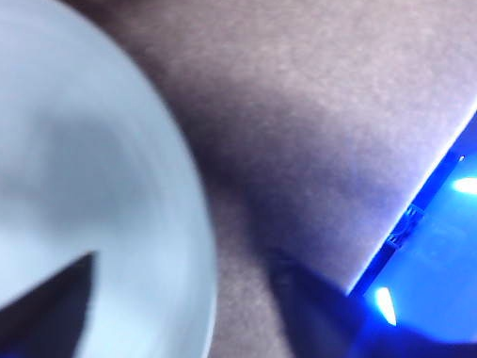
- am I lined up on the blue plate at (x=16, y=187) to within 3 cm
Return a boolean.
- false
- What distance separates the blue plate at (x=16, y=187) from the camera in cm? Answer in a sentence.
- Looking through the camera, the blue plate at (x=16, y=187) is about 16.9 cm away.
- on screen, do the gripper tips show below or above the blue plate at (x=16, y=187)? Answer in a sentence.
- In the photo, the gripper tips are below the blue plate at (x=16, y=187).
